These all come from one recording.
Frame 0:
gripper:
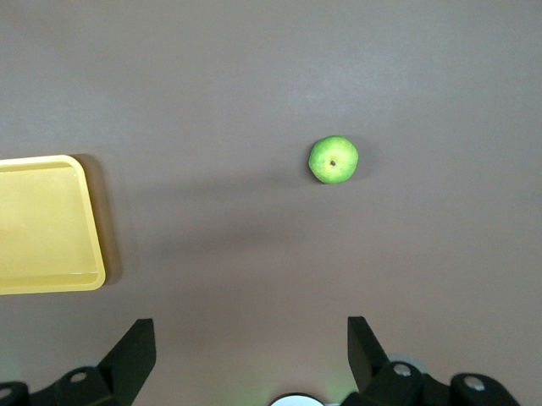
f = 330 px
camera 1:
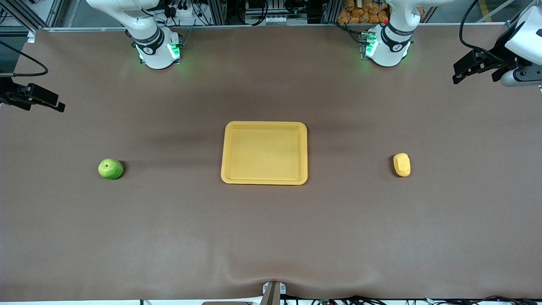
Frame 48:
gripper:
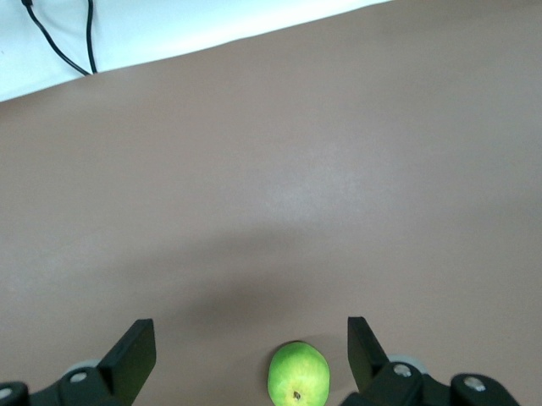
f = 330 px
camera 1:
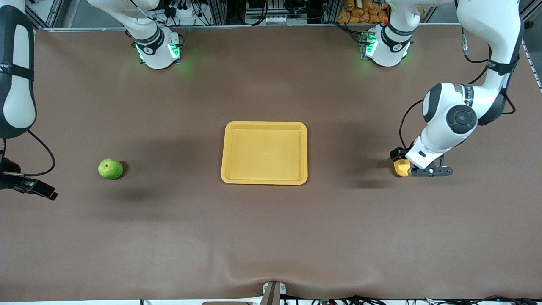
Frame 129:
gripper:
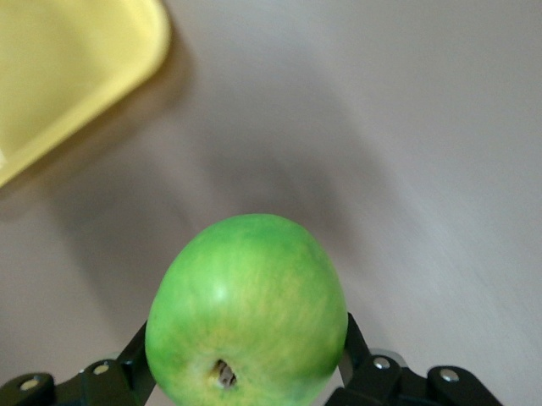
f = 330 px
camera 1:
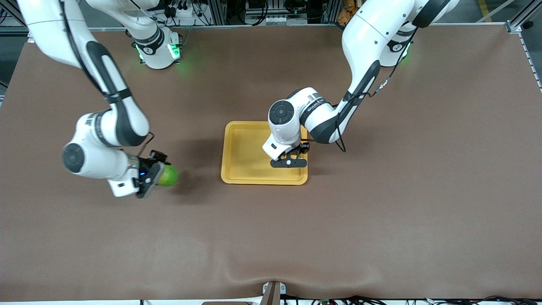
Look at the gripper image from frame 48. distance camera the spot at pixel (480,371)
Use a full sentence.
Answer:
The camera depth at the spot at pixel (480,371) is 439 mm.
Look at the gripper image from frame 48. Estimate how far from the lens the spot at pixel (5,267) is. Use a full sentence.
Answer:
The spot at pixel (5,267) is at a depth of 457 mm.
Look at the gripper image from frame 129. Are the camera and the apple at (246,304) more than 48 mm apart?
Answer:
Yes
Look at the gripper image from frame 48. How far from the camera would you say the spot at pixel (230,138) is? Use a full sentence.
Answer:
Looking through the camera, the spot at pixel (230,138) is about 457 mm away.
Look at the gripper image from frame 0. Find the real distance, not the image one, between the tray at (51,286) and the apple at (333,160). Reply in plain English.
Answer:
Straight-line distance, the tray at (51,286) to the apple at (333,160): 591 mm.
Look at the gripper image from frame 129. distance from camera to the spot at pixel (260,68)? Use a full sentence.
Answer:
The spot at pixel (260,68) lies at roughly 248 mm from the camera.
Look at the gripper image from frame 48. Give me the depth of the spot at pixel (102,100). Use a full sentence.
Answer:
The camera depth at the spot at pixel (102,100) is 462 mm.
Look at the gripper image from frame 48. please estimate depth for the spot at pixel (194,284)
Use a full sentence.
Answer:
The spot at pixel (194,284) has a depth from the camera of 451 mm.
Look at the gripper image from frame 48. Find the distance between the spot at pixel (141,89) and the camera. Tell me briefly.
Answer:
The spot at pixel (141,89) sits 461 mm from the camera.
